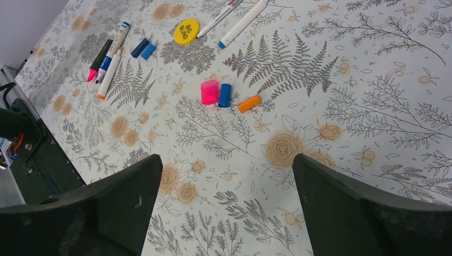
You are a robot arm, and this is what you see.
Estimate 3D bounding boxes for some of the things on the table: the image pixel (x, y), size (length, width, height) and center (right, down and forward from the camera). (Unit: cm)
pink marker cap: [209, 89], [3.3, 2.3, 1.5], [-2.1, -5.0, 33.4] cm

